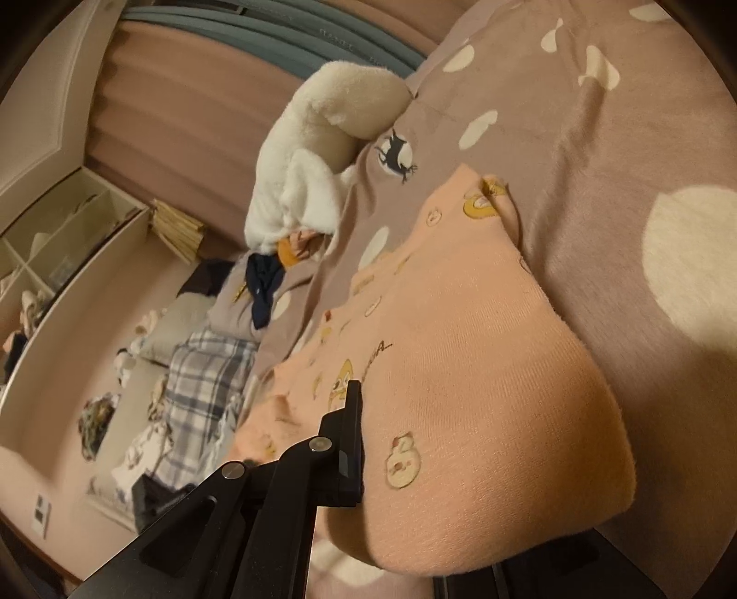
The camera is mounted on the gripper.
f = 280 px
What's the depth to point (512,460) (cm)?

4.9 cm

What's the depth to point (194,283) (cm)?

125.3 cm

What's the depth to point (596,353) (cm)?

7.1 cm

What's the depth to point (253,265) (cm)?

70.2 cm

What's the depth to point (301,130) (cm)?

41.9 cm

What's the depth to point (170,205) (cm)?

131.5 cm

